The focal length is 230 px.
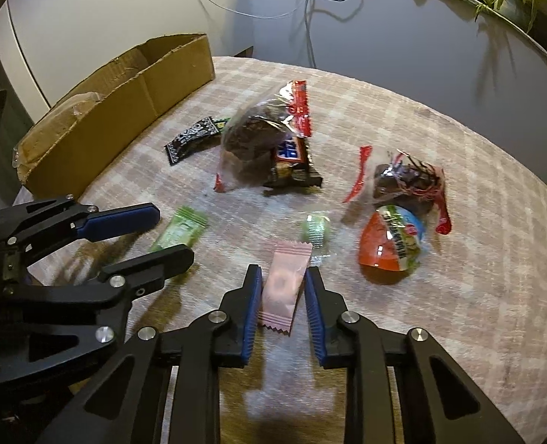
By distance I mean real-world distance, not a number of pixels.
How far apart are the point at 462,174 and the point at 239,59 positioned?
317mm

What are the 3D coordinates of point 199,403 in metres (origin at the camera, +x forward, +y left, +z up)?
(0.043, 0.019, -0.046)

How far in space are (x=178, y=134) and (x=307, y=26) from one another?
583mm

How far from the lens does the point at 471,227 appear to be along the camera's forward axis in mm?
131

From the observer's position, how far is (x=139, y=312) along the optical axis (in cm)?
11.9

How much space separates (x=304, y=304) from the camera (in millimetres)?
119

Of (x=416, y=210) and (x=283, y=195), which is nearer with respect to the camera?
(x=416, y=210)

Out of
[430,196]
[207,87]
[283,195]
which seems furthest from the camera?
[207,87]

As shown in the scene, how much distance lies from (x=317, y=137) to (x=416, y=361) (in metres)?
0.172

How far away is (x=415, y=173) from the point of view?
0.381 ft

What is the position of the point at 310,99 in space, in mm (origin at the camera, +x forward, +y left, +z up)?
(210, -37, 124)

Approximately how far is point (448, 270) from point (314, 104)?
0.188 meters

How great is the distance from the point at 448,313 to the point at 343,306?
8.5cm

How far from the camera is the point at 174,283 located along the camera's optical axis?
0.128 metres

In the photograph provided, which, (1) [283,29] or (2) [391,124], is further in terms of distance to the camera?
(1) [283,29]

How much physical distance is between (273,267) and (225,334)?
55 mm

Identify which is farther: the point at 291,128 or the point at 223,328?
the point at 291,128

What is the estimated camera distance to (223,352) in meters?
0.066

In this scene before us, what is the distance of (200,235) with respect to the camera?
144 millimetres

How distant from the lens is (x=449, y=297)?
0.111 metres

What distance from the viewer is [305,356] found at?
105mm

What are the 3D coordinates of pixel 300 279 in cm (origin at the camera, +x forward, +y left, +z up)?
(11.5, -1.4, -3.0)

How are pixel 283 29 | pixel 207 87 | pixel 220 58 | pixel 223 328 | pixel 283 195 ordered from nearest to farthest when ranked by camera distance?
1. pixel 223 328
2. pixel 283 195
3. pixel 207 87
4. pixel 220 58
5. pixel 283 29
